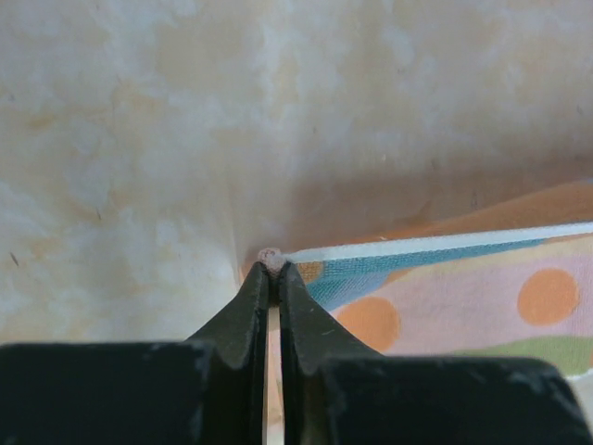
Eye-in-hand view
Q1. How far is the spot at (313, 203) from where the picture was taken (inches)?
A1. Approximately 10 in.

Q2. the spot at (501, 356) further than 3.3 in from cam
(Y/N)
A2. N

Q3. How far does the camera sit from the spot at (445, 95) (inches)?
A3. I'd say 10 in.

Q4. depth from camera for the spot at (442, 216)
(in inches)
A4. Looks like 11 in.

